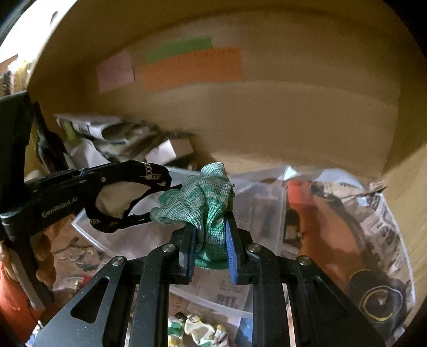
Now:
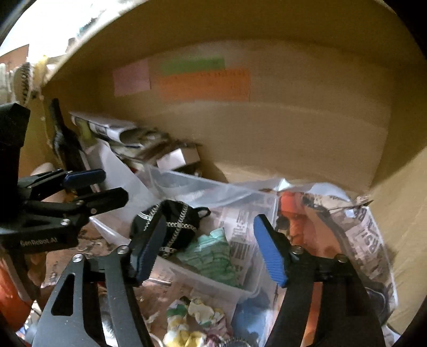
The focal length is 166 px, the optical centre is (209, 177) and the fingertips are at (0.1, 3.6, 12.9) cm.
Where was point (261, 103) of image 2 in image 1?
[256, 82]
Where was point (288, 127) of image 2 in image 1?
[290, 107]
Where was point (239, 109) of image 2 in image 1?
[232, 91]
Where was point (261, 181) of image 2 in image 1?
[264, 170]
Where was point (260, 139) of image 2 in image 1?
[259, 123]
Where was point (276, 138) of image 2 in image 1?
[277, 120]
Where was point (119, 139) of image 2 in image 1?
[101, 136]
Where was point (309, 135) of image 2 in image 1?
[315, 115]
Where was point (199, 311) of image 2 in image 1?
[197, 330]
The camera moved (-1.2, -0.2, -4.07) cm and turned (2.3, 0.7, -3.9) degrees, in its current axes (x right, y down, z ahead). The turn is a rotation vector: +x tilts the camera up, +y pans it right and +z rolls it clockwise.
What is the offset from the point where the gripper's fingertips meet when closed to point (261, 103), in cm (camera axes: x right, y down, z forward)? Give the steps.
In image 1: (256, 82)
Lens distortion: too large to triangulate
Estimated depth ≈ 27.8 cm
Right of the camera ≈ 9.8 cm
Down from the camera ≈ -13.9 cm
From the fingertips = (right, down, depth) - fingertips = (9.8, -13.9, 27.8) - (0.1, 3.6, 12.9) = (9.7, -17.5, 14.9) cm
Would closing now pinch that exact spot? no
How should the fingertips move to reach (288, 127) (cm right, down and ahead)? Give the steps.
In image 1: (290, 107)
Lens distortion: too large to triangulate
Estimated depth ≈ 28.0 cm
Right of the camera ≈ 15.2 cm
Down from the camera ≈ -9.6 cm
From the fingertips = (right, down, depth) - fingertips = (15.2, -9.6, 28.0) - (0.1, 3.6, 12.9) = (15.1, -13.2, 15.1) cm
Would closing now pinch that exact spot? no
